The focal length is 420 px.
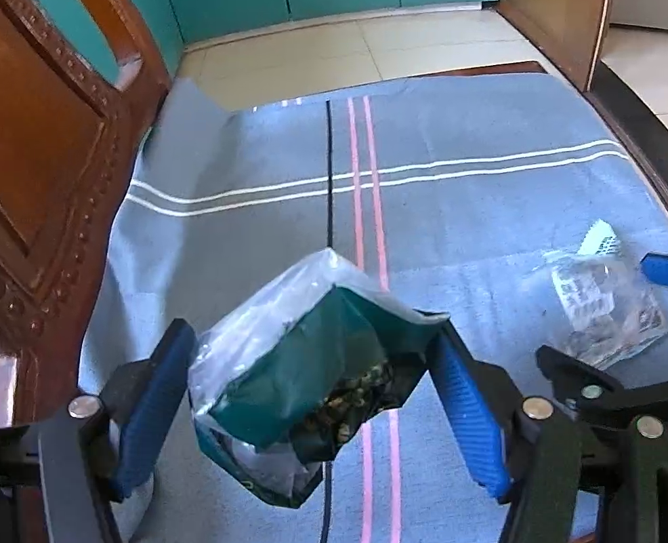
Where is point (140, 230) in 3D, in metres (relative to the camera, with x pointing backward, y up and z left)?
(-0.301, 0.029, 0.151)

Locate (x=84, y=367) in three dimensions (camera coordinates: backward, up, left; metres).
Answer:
(-0.219, -0.064, 0.152)

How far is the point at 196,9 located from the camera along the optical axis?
1.250m

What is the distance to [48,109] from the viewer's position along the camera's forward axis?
0.192m

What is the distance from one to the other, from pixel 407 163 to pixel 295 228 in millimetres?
103

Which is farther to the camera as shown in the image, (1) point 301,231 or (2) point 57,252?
(1) point 301,231

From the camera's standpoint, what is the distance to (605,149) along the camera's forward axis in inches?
11.26

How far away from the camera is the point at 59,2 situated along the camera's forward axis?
57.1 centimetres

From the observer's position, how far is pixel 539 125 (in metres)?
0.313

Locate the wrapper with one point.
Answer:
[597, 299]

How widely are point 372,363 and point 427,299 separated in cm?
15.4

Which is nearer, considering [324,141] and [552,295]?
[552,295]

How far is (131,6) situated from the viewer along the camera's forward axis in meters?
0.284

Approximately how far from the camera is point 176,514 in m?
0.190

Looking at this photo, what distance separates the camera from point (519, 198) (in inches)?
11.01

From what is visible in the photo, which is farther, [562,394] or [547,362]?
[547,362]

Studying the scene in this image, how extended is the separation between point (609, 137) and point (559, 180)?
0.083 metres

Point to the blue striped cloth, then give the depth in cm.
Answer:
(461,191), 29.1 cm

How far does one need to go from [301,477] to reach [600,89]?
1378 millimetres
